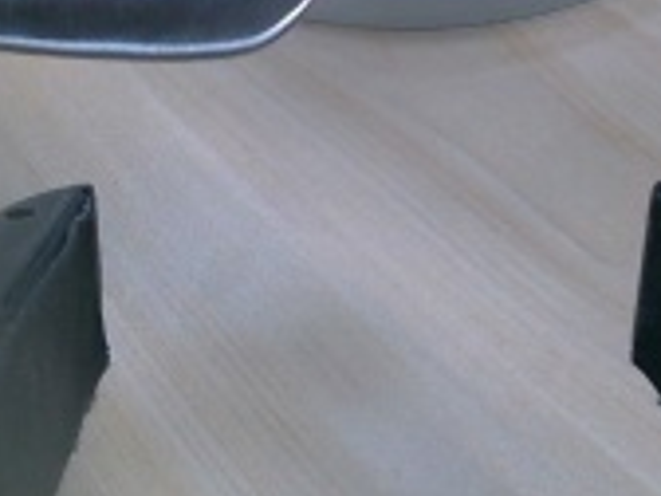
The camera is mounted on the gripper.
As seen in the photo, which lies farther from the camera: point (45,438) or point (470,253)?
point (470,253)
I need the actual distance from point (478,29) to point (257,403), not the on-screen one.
about 11.3 cm
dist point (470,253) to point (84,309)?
about 10.3 cm
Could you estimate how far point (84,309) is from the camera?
about 9.6 cm
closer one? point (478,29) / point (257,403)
point (257,403)
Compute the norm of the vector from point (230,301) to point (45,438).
about 9.9 cm
